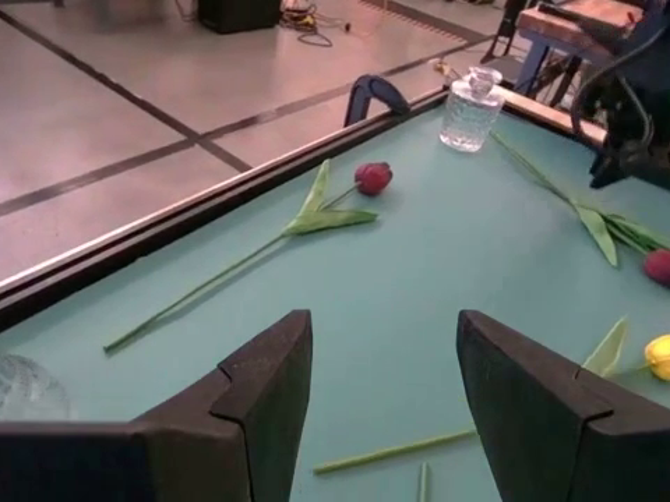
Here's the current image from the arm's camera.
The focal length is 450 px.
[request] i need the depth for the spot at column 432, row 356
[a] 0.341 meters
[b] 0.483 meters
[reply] [a]
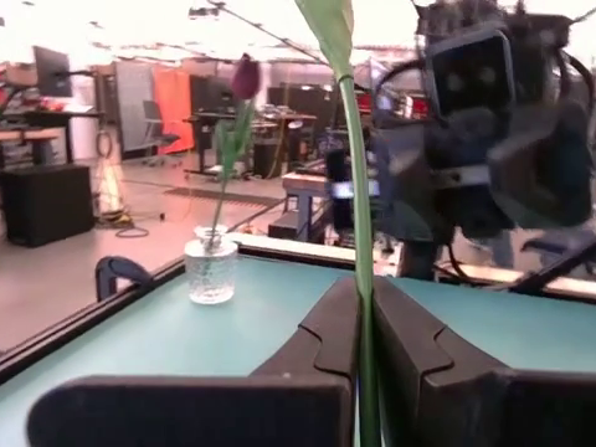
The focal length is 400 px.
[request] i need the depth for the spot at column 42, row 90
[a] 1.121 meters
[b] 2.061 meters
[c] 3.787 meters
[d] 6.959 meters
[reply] [c]
